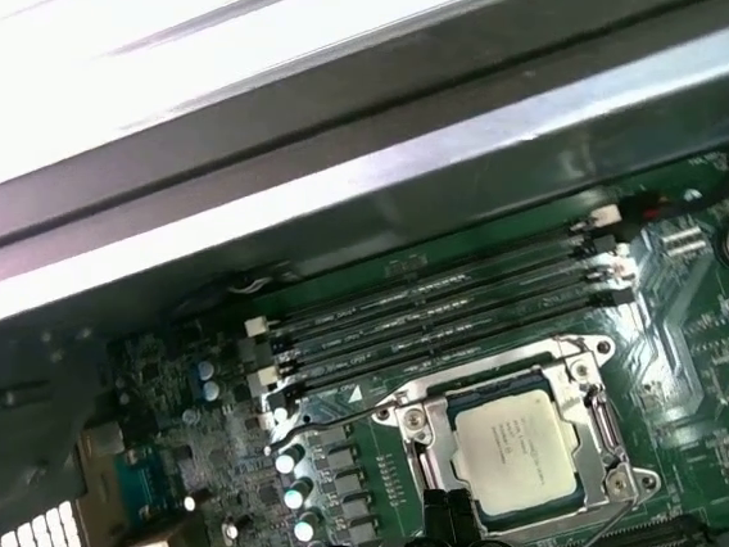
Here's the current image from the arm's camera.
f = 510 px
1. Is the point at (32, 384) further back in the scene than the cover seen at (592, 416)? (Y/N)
N.
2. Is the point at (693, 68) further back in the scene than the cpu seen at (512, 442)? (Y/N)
N.
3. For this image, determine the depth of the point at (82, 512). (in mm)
About 193 millimetres.
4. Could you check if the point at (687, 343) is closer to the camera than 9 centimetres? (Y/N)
N.
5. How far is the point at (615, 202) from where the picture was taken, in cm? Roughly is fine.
About 20 centimetres.
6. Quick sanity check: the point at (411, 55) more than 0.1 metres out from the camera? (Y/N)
N.
